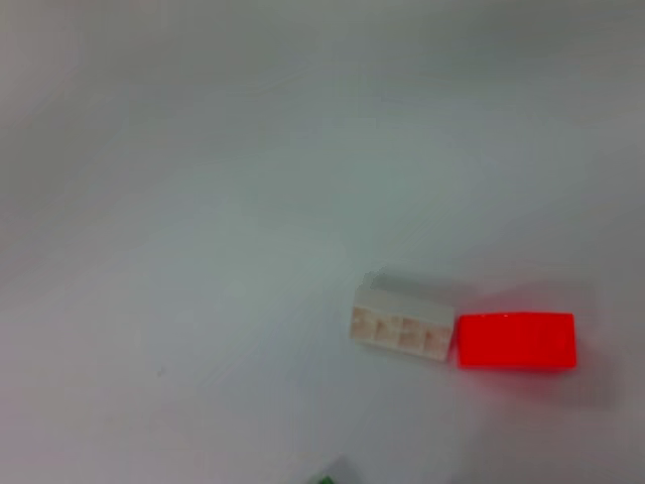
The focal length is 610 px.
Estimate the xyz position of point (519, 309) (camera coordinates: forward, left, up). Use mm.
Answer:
(201, -62, -21)

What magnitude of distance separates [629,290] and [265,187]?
0.128 meters

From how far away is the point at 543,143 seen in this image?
8.54 inches

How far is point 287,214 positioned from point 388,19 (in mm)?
87

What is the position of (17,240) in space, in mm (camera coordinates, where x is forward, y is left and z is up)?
(228, 115, 2)

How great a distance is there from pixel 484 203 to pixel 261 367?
9.5 cm

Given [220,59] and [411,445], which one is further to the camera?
[220,59]

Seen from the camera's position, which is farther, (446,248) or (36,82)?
(36,82)

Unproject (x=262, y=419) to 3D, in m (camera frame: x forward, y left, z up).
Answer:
(0.200, 0.022, -0.057)

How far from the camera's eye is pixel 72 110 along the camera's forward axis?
24.1 cm

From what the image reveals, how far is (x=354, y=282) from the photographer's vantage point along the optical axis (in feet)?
0.687

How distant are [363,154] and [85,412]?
5.16 inches

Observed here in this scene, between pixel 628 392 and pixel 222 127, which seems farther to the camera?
pixel 222 127

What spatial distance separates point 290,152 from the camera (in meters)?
0.226

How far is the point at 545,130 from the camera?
0.218 metres

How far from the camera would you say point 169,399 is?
205 millimetres

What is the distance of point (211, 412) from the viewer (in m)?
0.202

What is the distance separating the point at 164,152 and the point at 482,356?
0.136 m

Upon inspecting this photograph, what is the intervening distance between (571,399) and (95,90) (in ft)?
0.676

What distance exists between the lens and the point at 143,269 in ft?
0.719

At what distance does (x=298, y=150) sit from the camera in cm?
22.6
